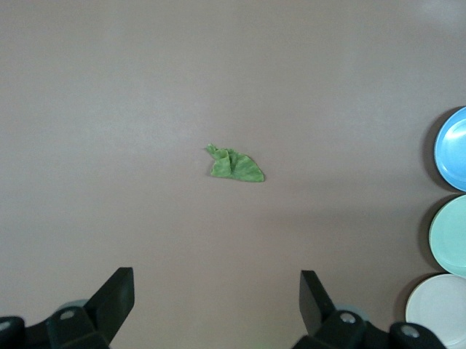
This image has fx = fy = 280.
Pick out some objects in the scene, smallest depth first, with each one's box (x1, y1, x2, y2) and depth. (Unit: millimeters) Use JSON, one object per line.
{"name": "green lettuce leaf", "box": [206, 144, 264, 182], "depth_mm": 635}
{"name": "mint green plate", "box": [430, 195, 466, 277], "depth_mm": 651}
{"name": "white plate", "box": [406, 274, 466, 349], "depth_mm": 668}

